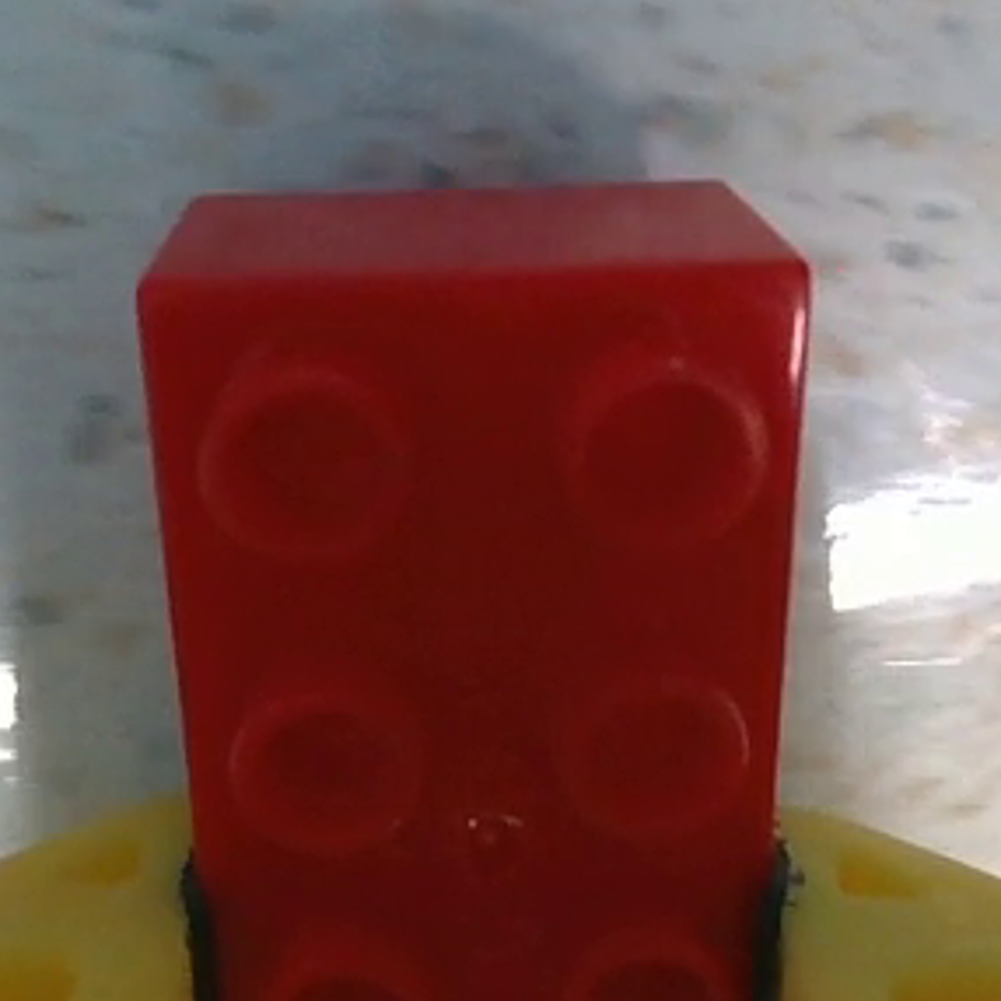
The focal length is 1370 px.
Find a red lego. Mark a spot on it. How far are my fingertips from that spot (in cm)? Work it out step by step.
Where the fingertips would meet: pixel (490, 883), depth ≈ 9.3 cm
Red lego: pixel (477, 435), depth ≈ 6.7 cm
Ahead = object depth − fingertip depth = 6.7 − 9.3 = -2.6 cm
Right of the fingertips ≈ -0.1 cm
Down from the fingertips ≈ -3.2 cm
Total distance = √(ahead² + right² + down²) = √((-2.6)² + (-0.1)² + (-3.2)²) = 4.1 cm
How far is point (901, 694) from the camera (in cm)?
9.9
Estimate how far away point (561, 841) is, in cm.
7.3
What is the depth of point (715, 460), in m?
0.067
